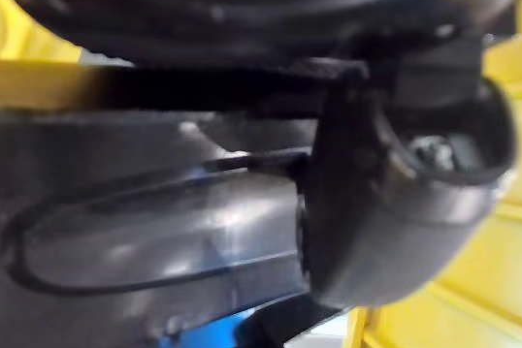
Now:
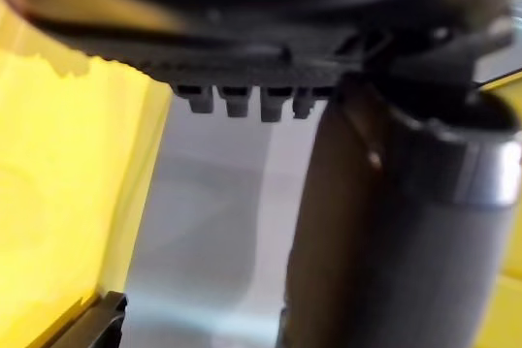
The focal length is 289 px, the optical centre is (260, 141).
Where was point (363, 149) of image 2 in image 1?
on the gripper
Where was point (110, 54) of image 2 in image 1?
on the gripper
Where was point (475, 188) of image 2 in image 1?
moved
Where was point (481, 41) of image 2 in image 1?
on the gripper
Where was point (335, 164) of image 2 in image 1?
on the gripper
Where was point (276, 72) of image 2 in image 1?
on the gripper
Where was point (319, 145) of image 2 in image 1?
on the gripper
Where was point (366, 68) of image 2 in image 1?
on the gripper
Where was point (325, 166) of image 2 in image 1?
on the gripper
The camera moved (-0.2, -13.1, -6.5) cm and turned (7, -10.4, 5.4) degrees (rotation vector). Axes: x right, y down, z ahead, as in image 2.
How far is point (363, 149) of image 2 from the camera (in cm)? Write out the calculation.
Match in image 1: it moves with the camera, so can't triangulate
Depth ≈ 5.1 cm
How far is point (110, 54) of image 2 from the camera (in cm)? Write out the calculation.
Match in image 1: it moves with the camera, so can't triangulate
Depth ≈ 6.0 cm
